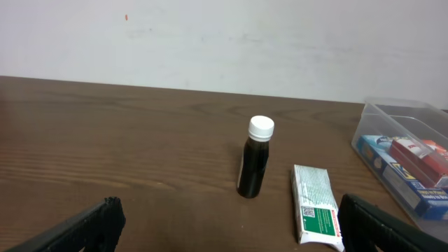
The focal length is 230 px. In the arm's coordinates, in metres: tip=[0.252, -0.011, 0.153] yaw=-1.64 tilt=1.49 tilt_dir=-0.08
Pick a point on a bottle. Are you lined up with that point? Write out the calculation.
Bottle: pixel (255, 157)
Where the gripper would land if lowered vertically: below the image
Error right in the image: about 0.048 m
Error up in the image: about 0.159 m
Image right, in the arm's axes = (cos(yaw), sin(yaw)) = (cos(-1.64), sin(-1.64)) = (-0.069, -0.998)
Image up, in the arm's axes = (-sin(yaw), cos(yaw)) = (0.998, -0.069)
Move = error right * image right + error up * image up = 0.048 * (-0.069, -0.998) + 0.159 * (0.998, -0.069) = (0.155, -0.059) m
Target = tip + move = (0.252, -0.011) + (0.155, -0.059) = (0.407, -0.070) m
Length of the move = sqrt(0.155^2 + (-0.059)^2) = 0.166 m
Lined up (within 0.02 m)? 0.166 >= 0.02, so no
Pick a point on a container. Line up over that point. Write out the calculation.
Container: pixel (383, 115)
Where the gripper would land if lowered vertically: below the image
Error right in the image: about 0.259 m
Error up in the image: about 0.252 m
Image right, in the arm's axes = (cos(yaw), sin(yaw)) = (cos(-1.64), sin(-1.64)) = (-0.069, -0.998)
Image up, in the arm's axes = (-sin(yaw), cos(yaw)) = (0.998, -0.069)
Move = error right * image right + error up * image up = 0.259 * (-0.069, -0.998) + 0.252 * (0.998, -0.069) = (0.234, -0.276) m
Target = tip + move = (0.252, -0.011) + (0.234, -0.276) = (0.486, -0.287) m
Length of the move = sqrt(0.234^2 + (-0.276)^2) = 0.362 m
Lined up to begin with (within 0.02 m)? 0.362 >= 0.02, so no
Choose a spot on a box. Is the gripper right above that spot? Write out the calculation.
Box: pixel (410, 164)
Where the gripper would land if lowered vertically: below the image
Error right in the image: about 0.269 m
Error up in the image: about 0.177 m
Image right, in the arm's axes = (cos(yaw), sin(yaw)) = (cos(-1.64), sin(-1.64)) = (-0.069, -0.998)
Image up, in the arm's axes = (-sin(yaw), cos(yaw)) = (0.998, -0.069)
Move = error right * image right + error up * image up = 0.269 * (-0.069, -0.998) + 0.177 * (0.998, -0.069) = (0.158, -0.281) m
Target = tip + move = (0.252, -0.011) + (0.158, -0.281) = (0.410, -0.292) m
Length of the move = sqrt(0.158^2 + (-0.281)^2) = 0.322 m
Lined up (within 0.02 m)? 0.322 >= 0.02, so no
